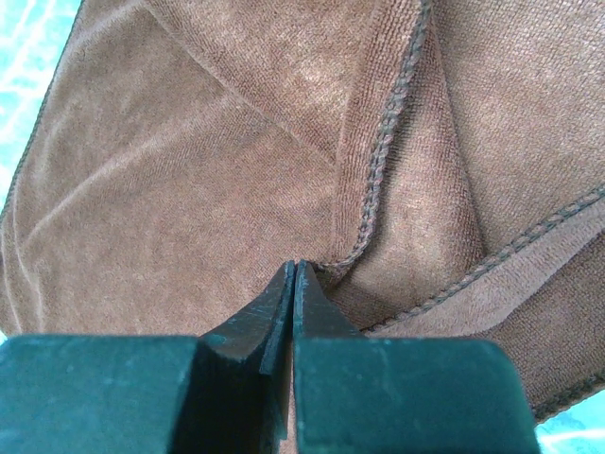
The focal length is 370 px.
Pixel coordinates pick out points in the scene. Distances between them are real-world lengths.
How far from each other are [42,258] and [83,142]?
9.2cm

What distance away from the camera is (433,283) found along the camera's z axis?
0.450 feet

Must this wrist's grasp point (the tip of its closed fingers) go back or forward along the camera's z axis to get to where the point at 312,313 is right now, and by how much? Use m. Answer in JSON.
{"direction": "back", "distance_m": 0.057}

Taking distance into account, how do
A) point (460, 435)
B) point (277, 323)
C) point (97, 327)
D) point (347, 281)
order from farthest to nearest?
point (97, 327), point (347, 281), point (277, 323), point (460, 435)

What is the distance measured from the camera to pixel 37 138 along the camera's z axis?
0.228 m

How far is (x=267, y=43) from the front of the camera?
14.3 centimetres

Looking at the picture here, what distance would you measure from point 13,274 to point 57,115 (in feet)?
0.422

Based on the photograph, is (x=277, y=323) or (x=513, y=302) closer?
(x=277, y=323)

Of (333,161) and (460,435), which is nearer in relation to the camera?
(460,435)

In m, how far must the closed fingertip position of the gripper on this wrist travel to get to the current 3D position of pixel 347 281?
0.021

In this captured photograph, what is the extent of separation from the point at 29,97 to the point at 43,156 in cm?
3.6

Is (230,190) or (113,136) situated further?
(113,136)

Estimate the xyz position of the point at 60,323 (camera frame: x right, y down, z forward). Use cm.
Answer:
(-17.0, 6.7, 25.1)

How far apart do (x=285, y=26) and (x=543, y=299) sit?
13.8 centimetres

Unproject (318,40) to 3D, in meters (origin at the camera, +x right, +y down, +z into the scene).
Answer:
(0.003, -0.069, 0.137)

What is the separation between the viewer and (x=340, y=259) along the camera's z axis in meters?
0.148

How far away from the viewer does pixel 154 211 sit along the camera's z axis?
0.200 m

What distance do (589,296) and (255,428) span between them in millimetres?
124

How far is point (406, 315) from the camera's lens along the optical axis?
0.142 m

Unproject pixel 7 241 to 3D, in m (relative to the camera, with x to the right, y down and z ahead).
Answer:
(-0.216, 0.012, 0.262)

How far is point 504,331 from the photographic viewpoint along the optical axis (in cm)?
13.6

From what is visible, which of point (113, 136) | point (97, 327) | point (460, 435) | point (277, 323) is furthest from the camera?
point (97, 327)

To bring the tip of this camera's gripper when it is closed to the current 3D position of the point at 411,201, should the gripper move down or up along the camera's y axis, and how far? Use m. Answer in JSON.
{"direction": "up", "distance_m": 0.027}

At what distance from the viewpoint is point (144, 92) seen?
18.5 centimetres

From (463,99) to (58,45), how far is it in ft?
0.721

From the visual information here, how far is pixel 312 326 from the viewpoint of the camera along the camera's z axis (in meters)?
0.083

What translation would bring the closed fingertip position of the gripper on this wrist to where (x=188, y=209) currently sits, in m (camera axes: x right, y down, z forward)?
(-0.056, -0.027, 0.039)
